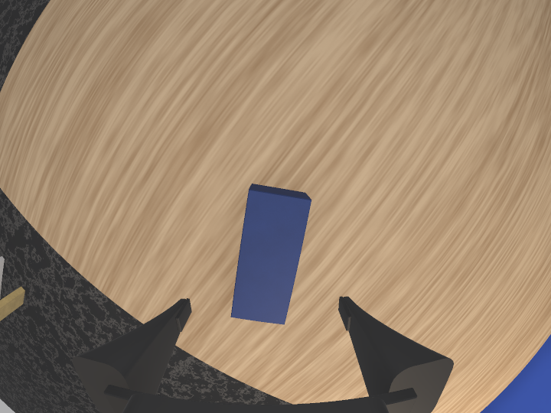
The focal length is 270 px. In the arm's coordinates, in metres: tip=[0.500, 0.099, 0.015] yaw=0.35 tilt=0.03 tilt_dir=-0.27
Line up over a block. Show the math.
Block: at (269, 253)
Where the gripper would land: (264, 272)
Gap right in the image ≈ 0.004 m
Gap up in the image ≈ 0.017 m
Image right, in the arm's axes = (cos(yaw), sin(yaw)) = (cos(0.35), sin(0.35)) = (0.939, 0.343)
Image up, in the arm's axes = (-sin(yaw), cos(yaw)) = (-0.343, 0.939)
Move = gap right × image right + gap up × image up = 0.004 × (0.939, 0.343) + 0.017 × (-0.343, 0.939) = (-0.002, 0.017) m
Goal = tip + move = (0.500, 0.099) + (-0.002, 0.017) = (0.498, 0.116) m
Length of the move = √((-0.002)² + 0.017²) = 0.017 m
Lined up before the move (within 0.02 m)? 0.017 < 0.02, so yes
